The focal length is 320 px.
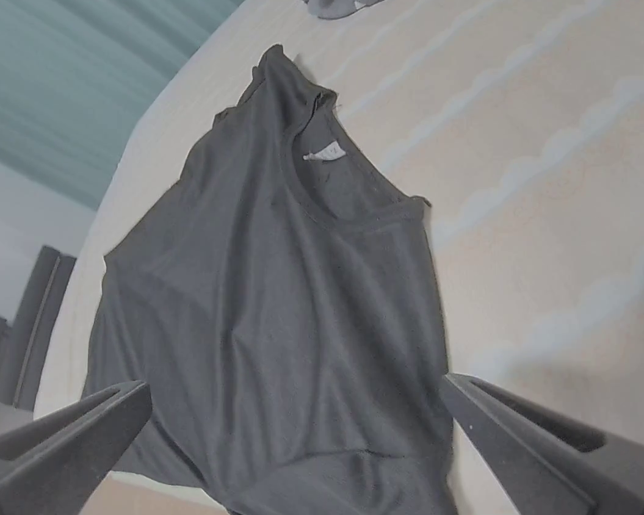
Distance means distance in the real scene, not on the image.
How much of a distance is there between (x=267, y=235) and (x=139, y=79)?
1808 millimetres

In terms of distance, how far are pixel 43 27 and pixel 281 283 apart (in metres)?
2.026

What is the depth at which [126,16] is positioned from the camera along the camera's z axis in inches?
44.23

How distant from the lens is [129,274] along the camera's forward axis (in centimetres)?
46.2

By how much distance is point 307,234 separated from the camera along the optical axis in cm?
23.1

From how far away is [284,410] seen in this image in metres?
0.187

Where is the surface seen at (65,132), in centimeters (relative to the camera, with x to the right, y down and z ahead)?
(-170.9, -81.6, 159.6)

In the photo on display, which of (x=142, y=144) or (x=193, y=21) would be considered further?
(x=193, y=21)

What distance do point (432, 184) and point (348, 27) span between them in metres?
0.273

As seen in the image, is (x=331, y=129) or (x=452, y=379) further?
(x=331, y=129)

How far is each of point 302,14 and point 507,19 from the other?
39.4 cm

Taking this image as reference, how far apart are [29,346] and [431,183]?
2517 millimetres

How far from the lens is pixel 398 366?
0.514ft

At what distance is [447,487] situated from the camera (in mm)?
124

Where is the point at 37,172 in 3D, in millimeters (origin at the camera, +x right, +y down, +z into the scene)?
(-2201, -622, 1810)

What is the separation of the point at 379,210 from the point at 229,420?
0.180 meters

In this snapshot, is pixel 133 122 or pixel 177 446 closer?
pixel 177 446

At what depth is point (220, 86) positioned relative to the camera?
0.563 metres

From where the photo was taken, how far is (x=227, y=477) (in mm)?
191

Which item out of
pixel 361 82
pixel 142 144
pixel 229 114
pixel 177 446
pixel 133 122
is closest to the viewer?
pixel 177 446

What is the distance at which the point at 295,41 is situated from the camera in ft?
1.348

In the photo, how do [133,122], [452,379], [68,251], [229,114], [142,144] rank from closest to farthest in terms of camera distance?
1. [452,379]
2. [229,114]
3. [142,144]
4. [133,122]
5. [68,251]

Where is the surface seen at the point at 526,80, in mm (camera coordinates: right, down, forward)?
(133, -108, 165)
